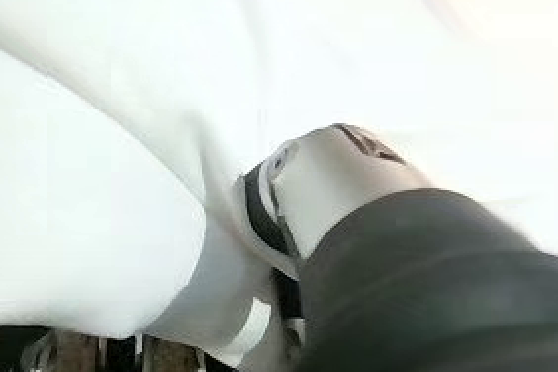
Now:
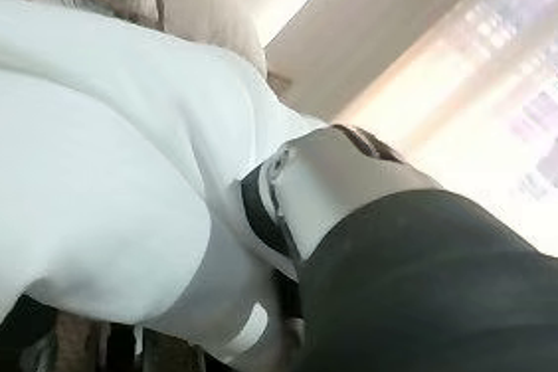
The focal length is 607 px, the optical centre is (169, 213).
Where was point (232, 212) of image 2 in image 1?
moved
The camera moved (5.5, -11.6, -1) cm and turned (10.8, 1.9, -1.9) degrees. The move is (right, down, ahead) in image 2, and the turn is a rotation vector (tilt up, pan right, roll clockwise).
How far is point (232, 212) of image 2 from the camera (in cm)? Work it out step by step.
Match in image 1: it moved, so can't triangulate
Estimated depth ~ 11.5 cm
